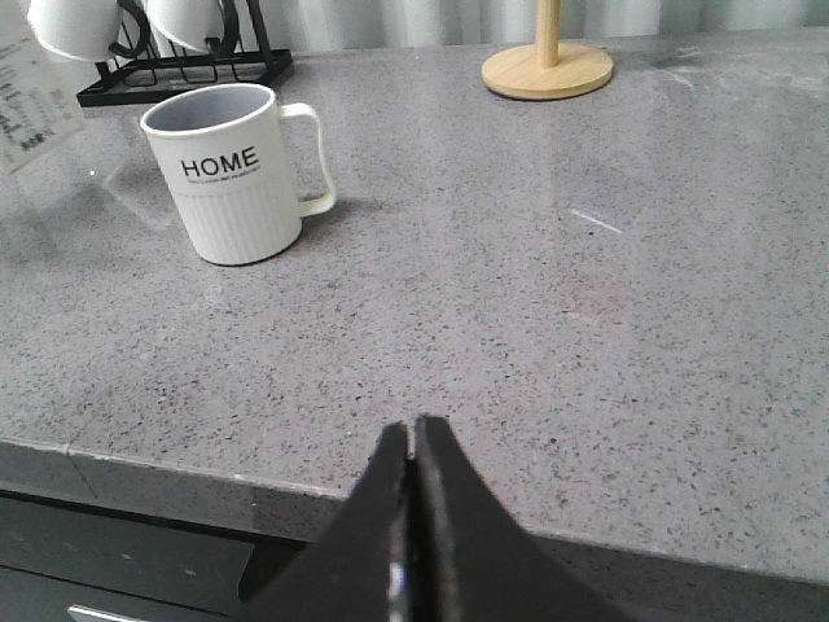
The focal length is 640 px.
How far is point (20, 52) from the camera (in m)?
0.50
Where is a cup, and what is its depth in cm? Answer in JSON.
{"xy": [216, 143], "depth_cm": 37.3}
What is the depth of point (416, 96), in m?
0.65
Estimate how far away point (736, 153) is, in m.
0.47
